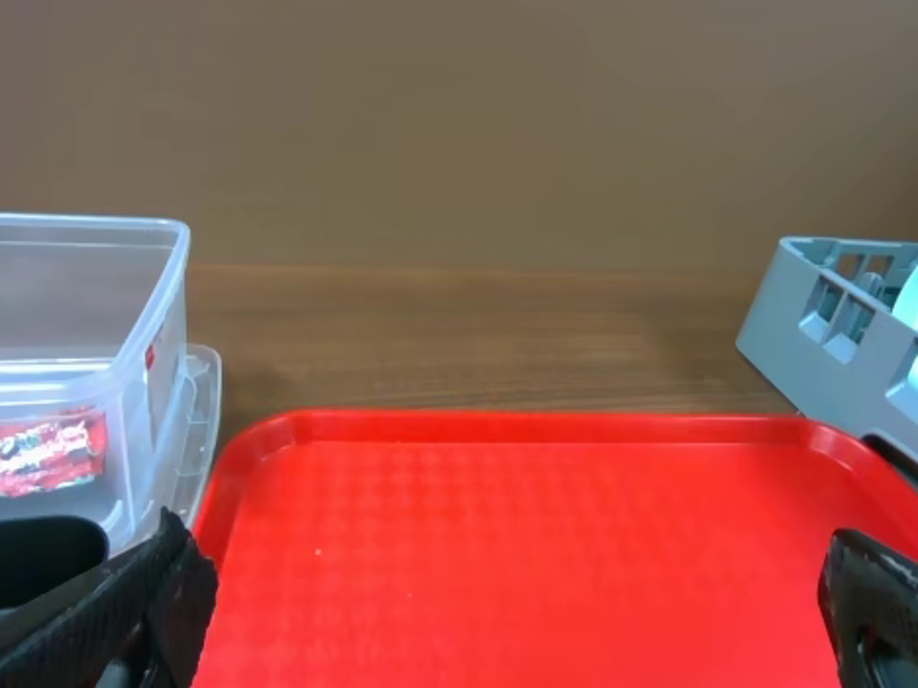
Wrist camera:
Please report the left/right offset of the tub at <85, 355> from the gripper.
Left: 11.0in.
How far is it, along the gripper's heading, from the fingertips to the tub at <85, 355>?
11.4in.
